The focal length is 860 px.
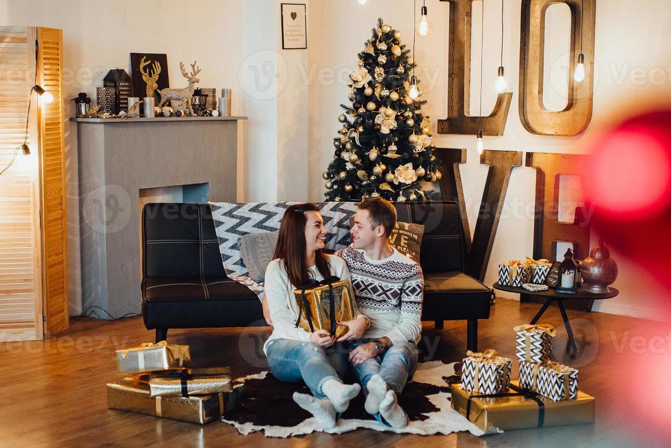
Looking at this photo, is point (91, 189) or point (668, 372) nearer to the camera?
point (668, 372)

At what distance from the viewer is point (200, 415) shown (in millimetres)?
3636

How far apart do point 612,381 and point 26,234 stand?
10.9 ft

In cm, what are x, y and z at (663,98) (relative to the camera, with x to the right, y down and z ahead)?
(210, -80, 559)

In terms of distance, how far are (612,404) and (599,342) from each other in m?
1.14

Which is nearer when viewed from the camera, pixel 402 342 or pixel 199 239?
pixel 402 342

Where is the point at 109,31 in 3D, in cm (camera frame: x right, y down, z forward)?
(-150, -128, 569)

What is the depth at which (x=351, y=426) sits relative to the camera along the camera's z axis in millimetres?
3629

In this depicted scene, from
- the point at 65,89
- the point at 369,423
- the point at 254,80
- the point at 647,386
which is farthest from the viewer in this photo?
the point at 254,80

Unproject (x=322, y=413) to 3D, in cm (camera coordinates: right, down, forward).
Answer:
(-5, 78, 355)

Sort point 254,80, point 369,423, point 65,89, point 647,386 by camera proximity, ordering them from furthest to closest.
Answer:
point 254,80, point 65,89, point 647,386, point 369,423

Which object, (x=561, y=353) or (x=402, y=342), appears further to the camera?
(x=561, y=353)

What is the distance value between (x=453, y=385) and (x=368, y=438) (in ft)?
1.90

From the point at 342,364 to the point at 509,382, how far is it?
0.75 metres

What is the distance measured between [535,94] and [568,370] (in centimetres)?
280

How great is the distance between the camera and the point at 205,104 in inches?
241

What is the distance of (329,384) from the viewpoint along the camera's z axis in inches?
142

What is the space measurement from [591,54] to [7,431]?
4297mm

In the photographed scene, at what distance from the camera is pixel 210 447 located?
3.42 m

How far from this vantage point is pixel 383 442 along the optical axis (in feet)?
11.5

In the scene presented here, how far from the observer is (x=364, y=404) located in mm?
3793

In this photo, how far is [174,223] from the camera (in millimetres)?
4882

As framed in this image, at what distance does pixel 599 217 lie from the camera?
5885 mm
